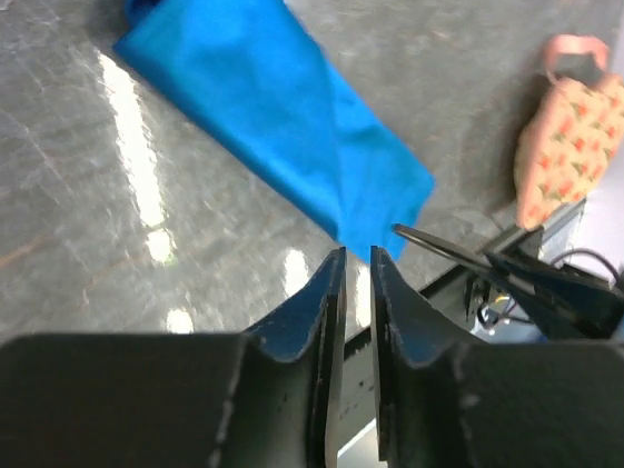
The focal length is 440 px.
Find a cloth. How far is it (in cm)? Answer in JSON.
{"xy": [214, 39], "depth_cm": 18.9}
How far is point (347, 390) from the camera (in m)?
0.42
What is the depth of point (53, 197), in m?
0.19
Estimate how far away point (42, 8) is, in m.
0.17
